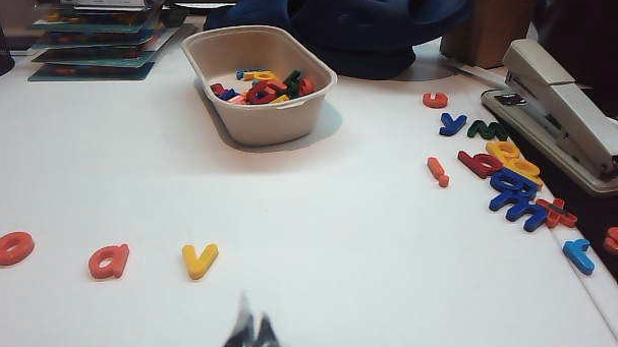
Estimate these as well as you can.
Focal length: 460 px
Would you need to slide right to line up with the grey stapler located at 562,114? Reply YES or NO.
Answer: YES
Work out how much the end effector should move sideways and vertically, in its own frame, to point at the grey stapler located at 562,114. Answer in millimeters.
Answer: 214 to the right, then 89 down
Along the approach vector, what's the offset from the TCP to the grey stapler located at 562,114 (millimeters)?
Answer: 272
